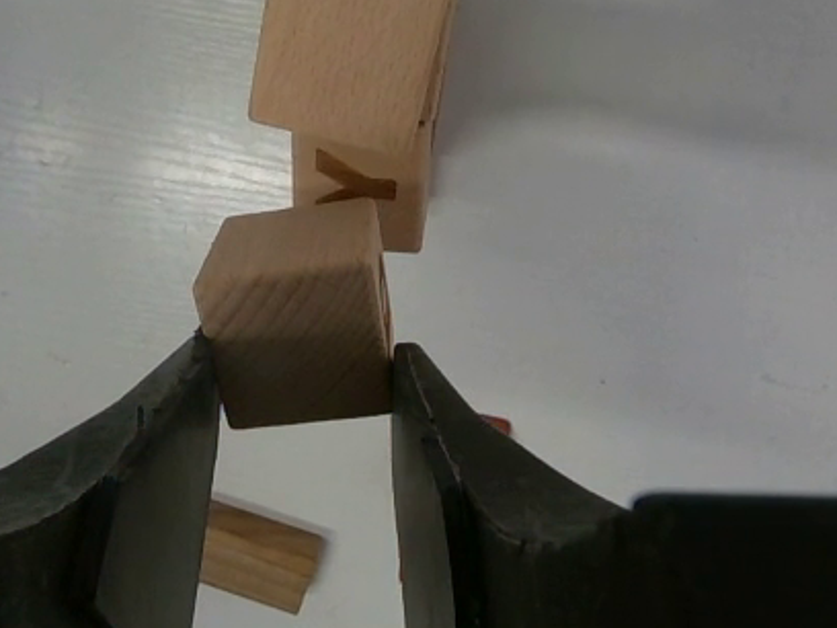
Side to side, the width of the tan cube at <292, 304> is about 0.03 m.
